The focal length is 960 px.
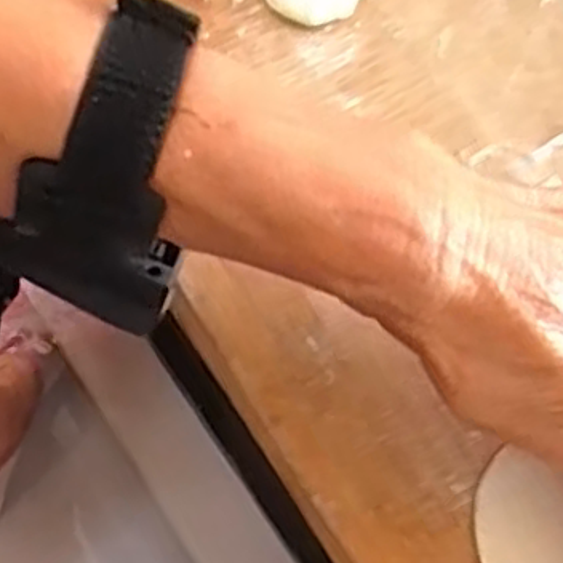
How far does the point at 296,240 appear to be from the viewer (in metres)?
0.233

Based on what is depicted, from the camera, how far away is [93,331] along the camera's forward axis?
28.87 inches

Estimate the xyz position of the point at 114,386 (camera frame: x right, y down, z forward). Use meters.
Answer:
(-0.131, 0.082, 0.737)

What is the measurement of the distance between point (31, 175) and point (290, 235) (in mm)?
63

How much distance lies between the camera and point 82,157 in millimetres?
223

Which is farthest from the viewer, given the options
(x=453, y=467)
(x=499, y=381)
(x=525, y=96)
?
(x=525, y=96)

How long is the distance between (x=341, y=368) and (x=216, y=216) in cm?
9.5

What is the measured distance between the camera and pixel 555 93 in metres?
0.371

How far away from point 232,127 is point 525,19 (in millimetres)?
200

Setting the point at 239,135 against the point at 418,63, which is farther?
the point at 418,63

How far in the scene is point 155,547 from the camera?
71.7 centimetres

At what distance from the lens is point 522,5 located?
390mm

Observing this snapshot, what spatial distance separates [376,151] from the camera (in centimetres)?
24.5

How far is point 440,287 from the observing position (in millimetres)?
237

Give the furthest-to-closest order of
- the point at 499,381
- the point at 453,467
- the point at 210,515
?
the point at 210,515, the point at 453,467, the point at 499,381

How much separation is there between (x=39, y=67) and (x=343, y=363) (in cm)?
14.0

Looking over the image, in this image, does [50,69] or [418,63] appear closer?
[50,69]

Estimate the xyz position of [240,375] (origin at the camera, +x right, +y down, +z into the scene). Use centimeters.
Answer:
(-1.3, 3.0, 30.2)

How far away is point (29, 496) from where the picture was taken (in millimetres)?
719

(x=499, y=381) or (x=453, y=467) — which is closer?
(x=499, y=381)

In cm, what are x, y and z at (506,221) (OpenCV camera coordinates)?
(5.6, -1.5, 25.2)

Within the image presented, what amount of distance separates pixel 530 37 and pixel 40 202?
0.225 metres

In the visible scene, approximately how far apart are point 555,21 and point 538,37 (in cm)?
1.1
